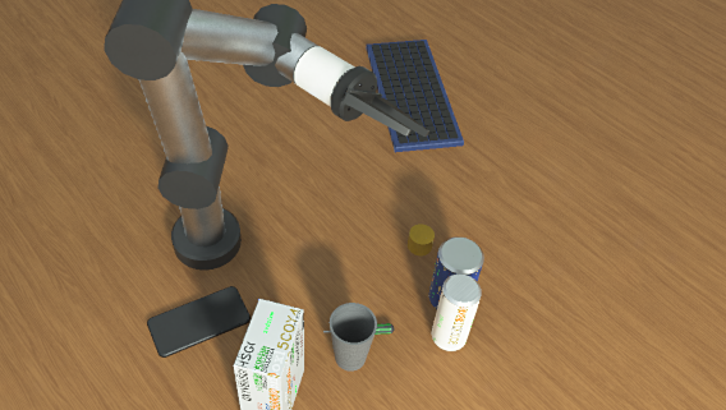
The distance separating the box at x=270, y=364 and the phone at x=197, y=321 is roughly 0.25 m.
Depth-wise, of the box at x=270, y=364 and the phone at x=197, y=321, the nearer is the box.
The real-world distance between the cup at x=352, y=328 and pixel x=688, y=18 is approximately 1.11 m.
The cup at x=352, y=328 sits 1.09 m from the camera.
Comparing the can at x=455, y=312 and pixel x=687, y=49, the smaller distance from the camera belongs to the can at x=455, y=312.
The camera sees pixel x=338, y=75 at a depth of 1.02 m.
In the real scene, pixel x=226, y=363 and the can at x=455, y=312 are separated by 0.34 m, point to point.
